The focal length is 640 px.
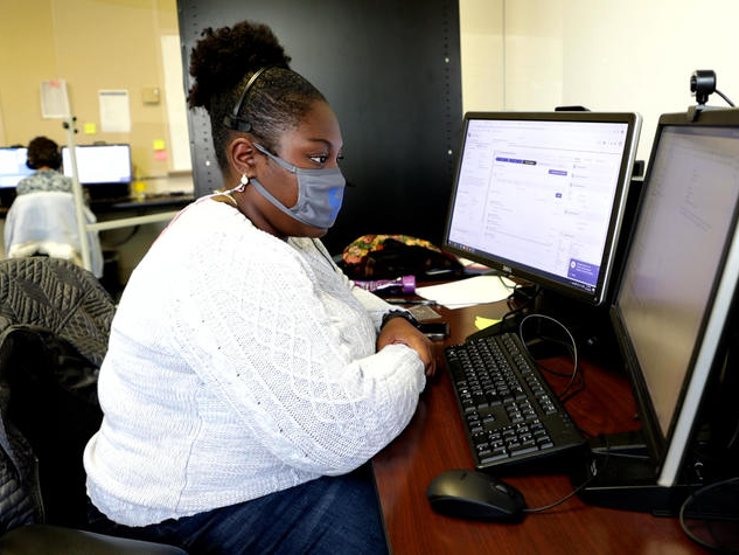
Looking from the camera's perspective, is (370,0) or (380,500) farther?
(370,0)

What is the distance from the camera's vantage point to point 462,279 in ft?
6.19

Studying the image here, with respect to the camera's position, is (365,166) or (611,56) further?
(365,166)

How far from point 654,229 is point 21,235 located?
14.4ft

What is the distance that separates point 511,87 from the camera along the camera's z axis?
300 cm

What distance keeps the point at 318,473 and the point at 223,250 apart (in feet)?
1.18

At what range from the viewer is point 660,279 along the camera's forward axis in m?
0.74

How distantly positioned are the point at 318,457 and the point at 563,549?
357 millimetres

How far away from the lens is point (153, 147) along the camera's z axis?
536 cm

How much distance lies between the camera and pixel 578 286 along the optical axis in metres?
1.18

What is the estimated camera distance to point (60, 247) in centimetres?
427

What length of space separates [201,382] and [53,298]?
0.43 metres

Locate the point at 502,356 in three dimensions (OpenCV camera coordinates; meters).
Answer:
(0.23, 0.14, 1.11)

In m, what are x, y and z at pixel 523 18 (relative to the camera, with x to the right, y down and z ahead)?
(0.68, -1.14, 2.80)

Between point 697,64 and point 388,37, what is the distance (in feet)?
4.31

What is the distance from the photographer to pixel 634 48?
184 cm

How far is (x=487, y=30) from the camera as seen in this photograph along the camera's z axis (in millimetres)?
3120

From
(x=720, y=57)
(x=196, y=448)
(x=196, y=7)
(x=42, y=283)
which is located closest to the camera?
(x=196, y=448)

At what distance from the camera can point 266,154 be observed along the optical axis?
111cm

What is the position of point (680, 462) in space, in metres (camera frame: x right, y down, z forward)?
(0.26, 0.15, 0.52)

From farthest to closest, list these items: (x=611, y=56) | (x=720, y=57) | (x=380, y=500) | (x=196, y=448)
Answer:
(x=611, y=56) > (x=720, y=57) > (x=196, y=448) > (x=380, y=500)

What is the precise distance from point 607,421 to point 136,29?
17.2 feet

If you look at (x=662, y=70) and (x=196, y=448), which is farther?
(x=662, y=70)
